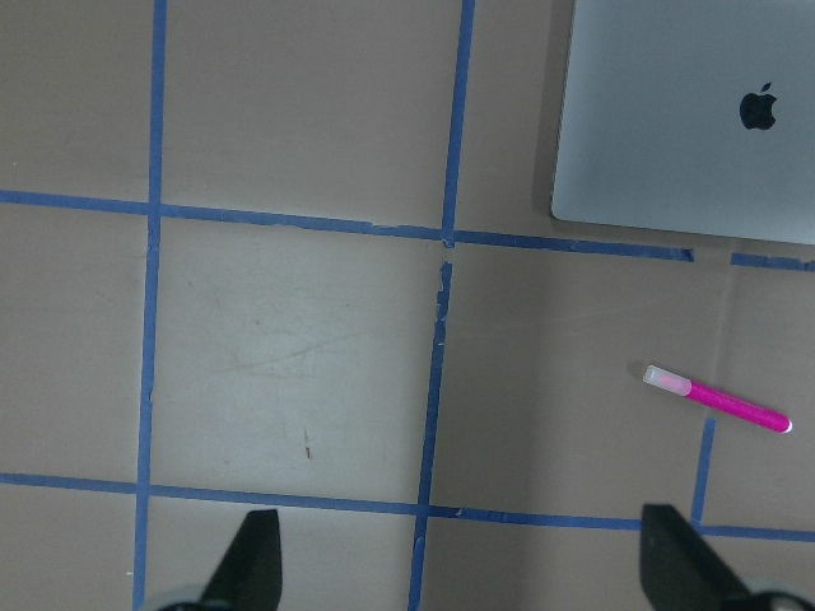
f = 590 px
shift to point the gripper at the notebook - right: 20.9 cm; up: 17.5 cm
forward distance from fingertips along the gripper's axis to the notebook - 32.5 cm
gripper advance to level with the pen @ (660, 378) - 33.3 cm
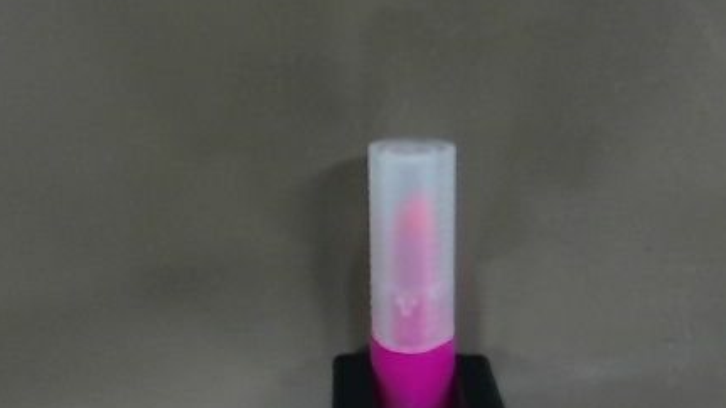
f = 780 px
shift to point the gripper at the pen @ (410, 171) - left: 0.2 cm; up: 5.1 cm
